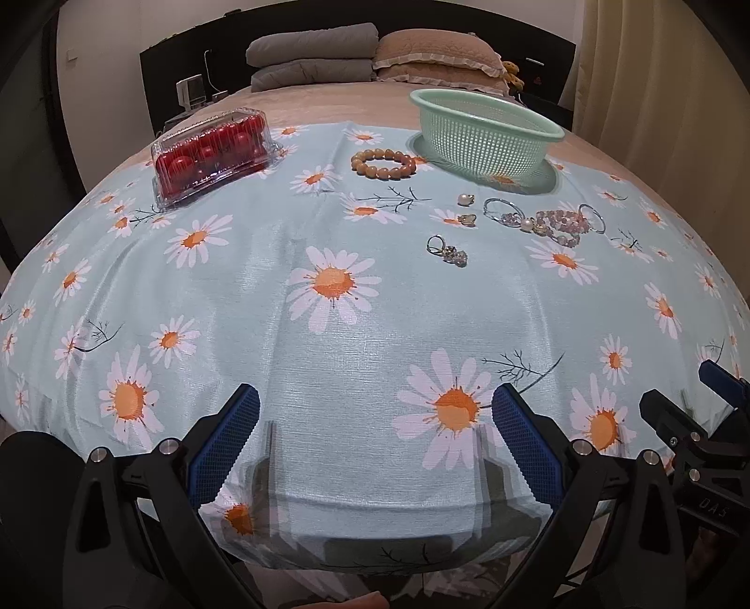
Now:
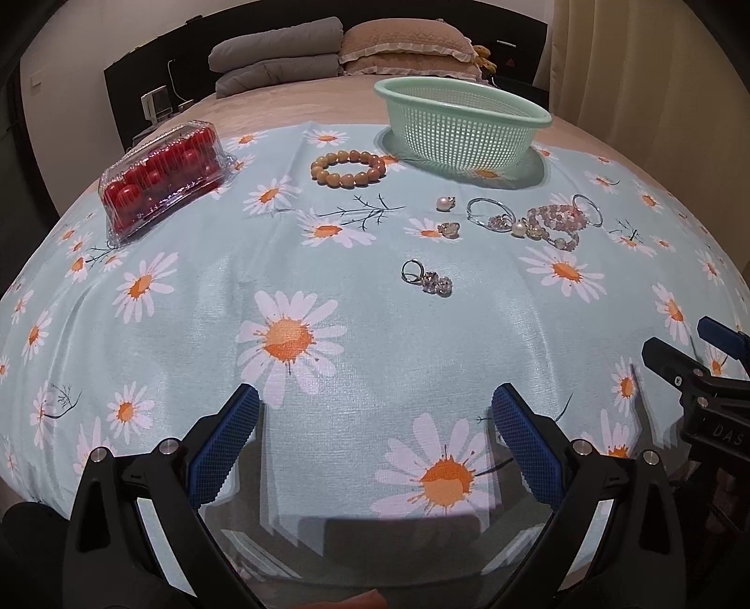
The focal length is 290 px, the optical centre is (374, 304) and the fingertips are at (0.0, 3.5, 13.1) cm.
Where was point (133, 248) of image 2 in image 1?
[181, 212]
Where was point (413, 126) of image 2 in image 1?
[442, 133]
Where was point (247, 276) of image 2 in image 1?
[299, 235]
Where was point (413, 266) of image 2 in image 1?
[436, 241]
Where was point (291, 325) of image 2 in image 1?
[337, 272]
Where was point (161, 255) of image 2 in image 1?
[214, 216]
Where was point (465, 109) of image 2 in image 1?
[489, 122]
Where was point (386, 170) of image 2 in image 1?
[416, 169]
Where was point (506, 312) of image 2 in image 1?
[510, 283]
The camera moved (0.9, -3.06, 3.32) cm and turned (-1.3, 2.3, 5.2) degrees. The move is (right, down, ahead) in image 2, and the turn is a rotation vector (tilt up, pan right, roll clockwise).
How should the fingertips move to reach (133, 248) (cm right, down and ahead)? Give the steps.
Same point in image 1: (181, 212)
Lens distortion: too large to triangulate
Estimated depth ≈ 19.7 cm
Right of the camera ≈ -22.6 cm
Down from the camera ≈ -5.3 cm
From the fingertips = (right, down, depth) - fingertips = (-22.6, -5.3, 19.7) - (0.0, 3.5, 13.1) = (-22.6, -8.8, 6.6) cm
Is that point where the fingertips would close? no
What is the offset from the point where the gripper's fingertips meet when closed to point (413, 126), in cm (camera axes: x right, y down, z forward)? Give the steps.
Same point in image 1: (442, 133)
Lens distortion: too large to triangulate
Estimated depth ≈ 24.3 cm
Right of the camera ≈ 3.9 cm
Down from the camera ≈ -17.5 cm
From the fingertips = (right, down, depth) - fingertips = (3.9, -17.5, 24.3) - (0.0, 3.5, 13.1) = (3.9, -21.0, 11.2) cm
Is that point where the fingertips would close? no
